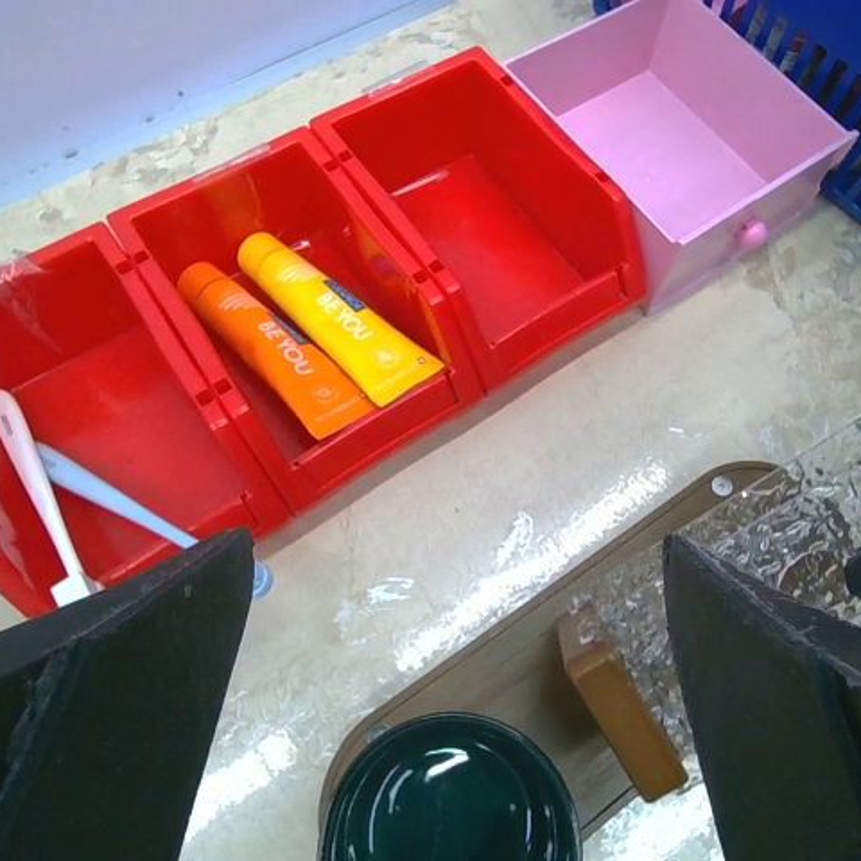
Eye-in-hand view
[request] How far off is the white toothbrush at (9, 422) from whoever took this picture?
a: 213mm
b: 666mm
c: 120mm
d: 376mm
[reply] d
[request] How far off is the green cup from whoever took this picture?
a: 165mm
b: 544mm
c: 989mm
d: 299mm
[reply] d
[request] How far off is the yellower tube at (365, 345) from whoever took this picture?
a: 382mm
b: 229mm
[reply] a
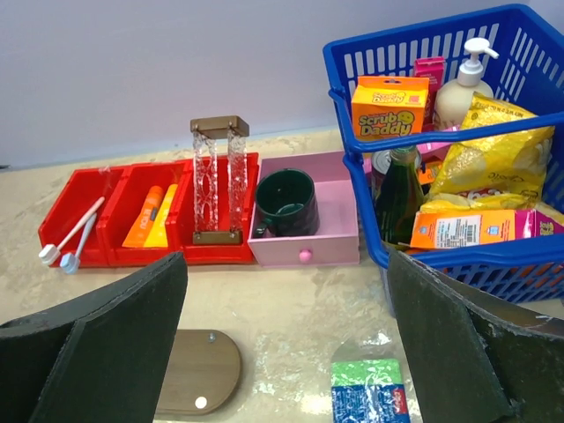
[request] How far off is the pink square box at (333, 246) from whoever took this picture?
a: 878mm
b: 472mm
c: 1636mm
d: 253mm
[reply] b
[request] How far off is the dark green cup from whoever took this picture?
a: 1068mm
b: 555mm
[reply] b
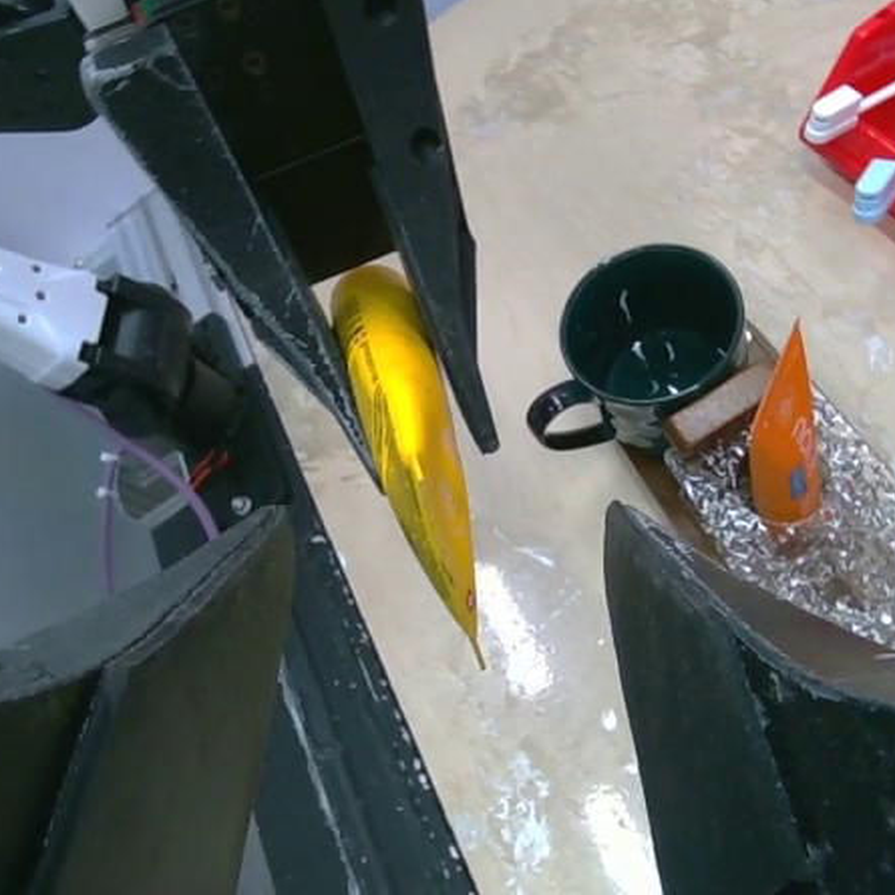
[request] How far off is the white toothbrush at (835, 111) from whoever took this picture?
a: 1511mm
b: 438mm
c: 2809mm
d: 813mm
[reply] b
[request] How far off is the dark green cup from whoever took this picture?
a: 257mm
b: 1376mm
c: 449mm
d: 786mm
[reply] c
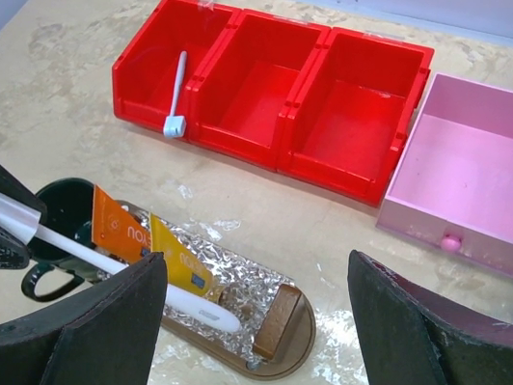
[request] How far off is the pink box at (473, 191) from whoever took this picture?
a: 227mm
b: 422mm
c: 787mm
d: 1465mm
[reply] b
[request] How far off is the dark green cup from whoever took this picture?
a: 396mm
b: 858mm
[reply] a
